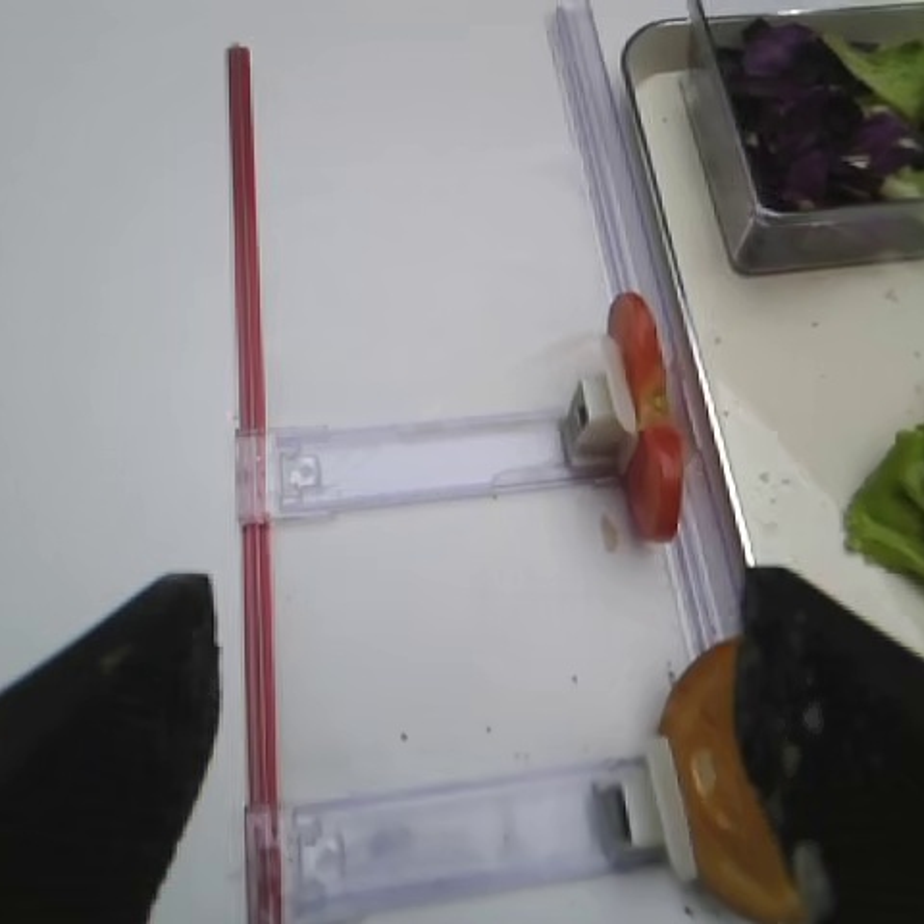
Prompt: how far do the fingers have to go forward to get to the tray located at (826,360)
Use centimeters.
Response: 28.5 centimeters.

Prompt: What lateral offset do the fingertips have to make up to be aligned with the tray located at (826,360), in centimeters?
Response: 15.5 centimeters right.

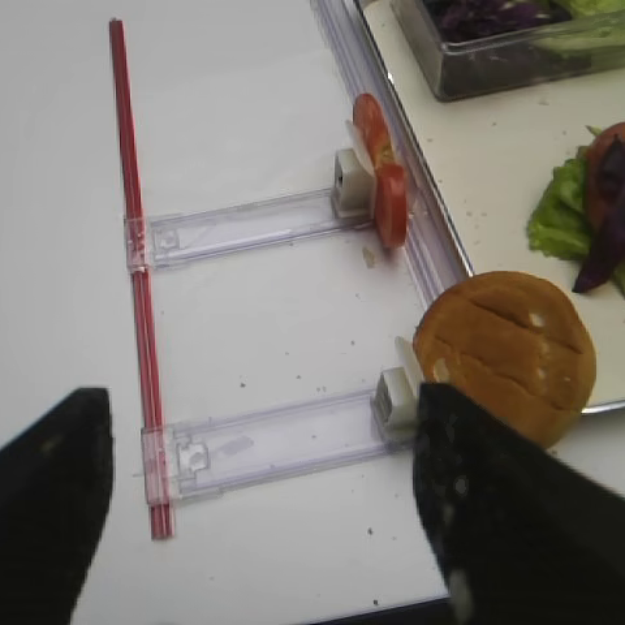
Prompt: how far do the fingers have to go forward to get to the bun located at (505,337)
Use centimeters.
Response: 15.8 centimeters.

Prompt: What lateral offset do the fingertips have to make up to be aligned with the bun located at (505,337), in centimeters?
Response: 11.3 centimeters right.

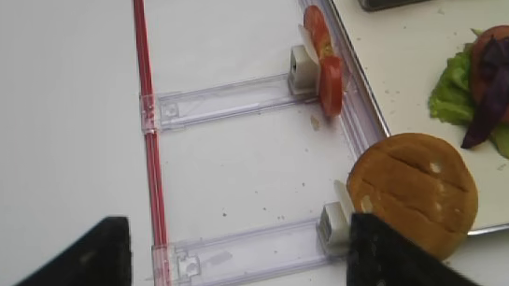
Prompt: how far do the fingers have to go forward to get to the tomato slice located at (330,78)
Use centimeters.
Response: 23.0 centimeters.

Prompt: What lateral offset do the fingertips have to make up to be aligned with the tomato slice located at (330,78), in centimeters?
Response: 7.1 centimeters right.

